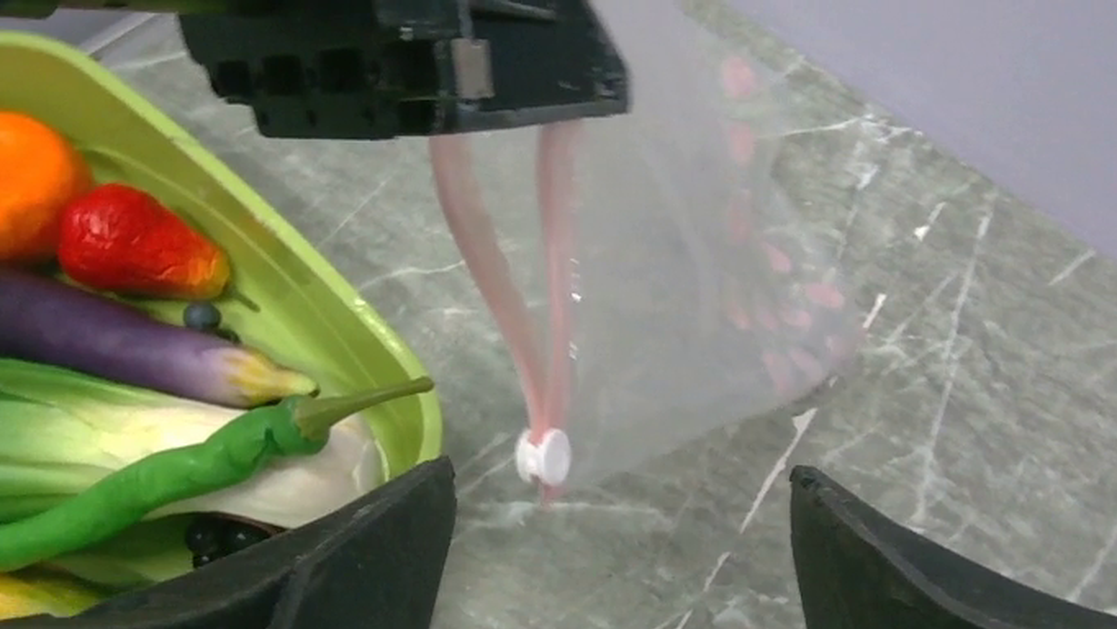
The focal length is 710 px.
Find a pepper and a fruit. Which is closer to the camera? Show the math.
Pepper: pixel (272, 433), depth ≈ 27.6 cm
Fruit: pixel (12, 171), depth ≈ 36.0 cm
Comparison: 27.6 < 36.0
Closer to the camera: pepper
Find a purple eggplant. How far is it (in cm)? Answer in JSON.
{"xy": [12, 312], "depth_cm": 33.8}
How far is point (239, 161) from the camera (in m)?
0.45
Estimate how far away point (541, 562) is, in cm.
39.6
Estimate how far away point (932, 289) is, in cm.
52.3
